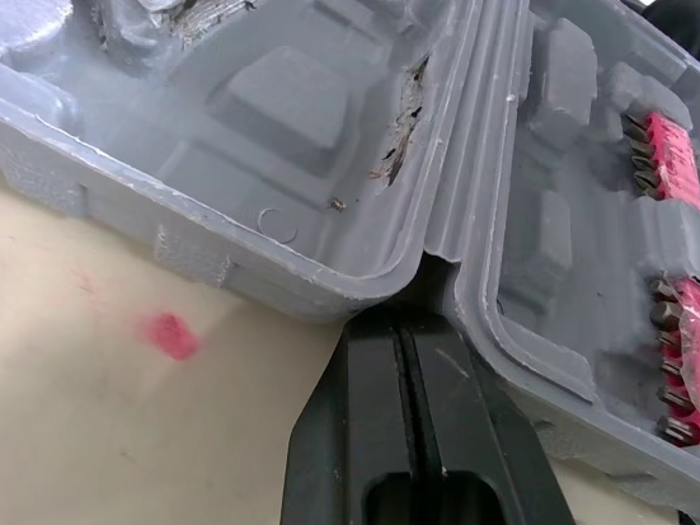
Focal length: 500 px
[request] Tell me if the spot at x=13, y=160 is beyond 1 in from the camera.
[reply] yes
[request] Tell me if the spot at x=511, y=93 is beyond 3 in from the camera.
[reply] yes
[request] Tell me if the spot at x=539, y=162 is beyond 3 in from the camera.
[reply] yes
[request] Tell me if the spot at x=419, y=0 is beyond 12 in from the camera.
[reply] no
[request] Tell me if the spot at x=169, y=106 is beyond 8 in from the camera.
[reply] no
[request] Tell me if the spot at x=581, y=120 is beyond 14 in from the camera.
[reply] no
